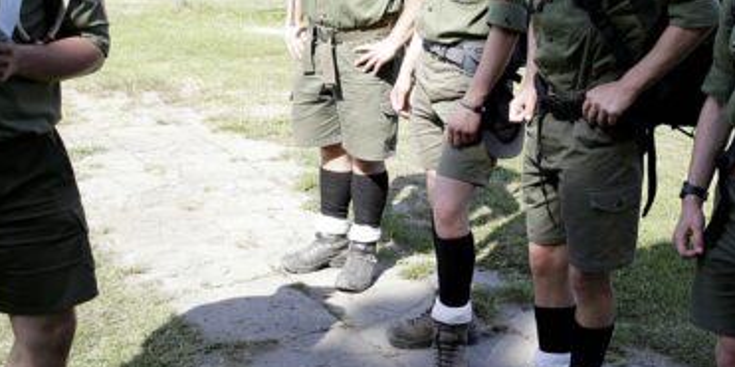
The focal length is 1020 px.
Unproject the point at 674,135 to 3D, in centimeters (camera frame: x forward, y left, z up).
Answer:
(881, -268, 41)

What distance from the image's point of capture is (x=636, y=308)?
15.3 feet

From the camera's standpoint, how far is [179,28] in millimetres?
12509

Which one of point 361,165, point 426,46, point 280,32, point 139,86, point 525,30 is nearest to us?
point 525,30

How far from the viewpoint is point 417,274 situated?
507 cm

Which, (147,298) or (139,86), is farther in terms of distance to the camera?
(139,86)

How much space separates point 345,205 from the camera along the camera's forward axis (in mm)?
5192

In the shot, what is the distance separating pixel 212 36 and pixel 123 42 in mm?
1164

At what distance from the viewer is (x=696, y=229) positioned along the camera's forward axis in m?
2.72

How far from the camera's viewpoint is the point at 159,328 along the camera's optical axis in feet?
14.2

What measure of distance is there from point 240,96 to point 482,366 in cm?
535

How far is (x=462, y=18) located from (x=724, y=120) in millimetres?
1494

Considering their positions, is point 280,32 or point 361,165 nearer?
point 361,165

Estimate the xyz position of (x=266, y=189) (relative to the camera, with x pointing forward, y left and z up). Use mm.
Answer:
(6431, 629, -36)

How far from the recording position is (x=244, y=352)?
4117 mm

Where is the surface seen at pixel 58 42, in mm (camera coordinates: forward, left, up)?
(2647, 792, 362)

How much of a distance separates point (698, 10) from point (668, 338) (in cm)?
186

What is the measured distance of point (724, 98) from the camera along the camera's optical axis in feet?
8.81

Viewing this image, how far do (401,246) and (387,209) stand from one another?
648 mm

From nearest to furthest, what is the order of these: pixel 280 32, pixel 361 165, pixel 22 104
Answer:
pixel 22 104 → pixel 361 165 → pixel 280 32

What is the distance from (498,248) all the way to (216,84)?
4594 millimetres

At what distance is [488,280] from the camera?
5009 mm

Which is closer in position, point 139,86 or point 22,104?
point 22,104
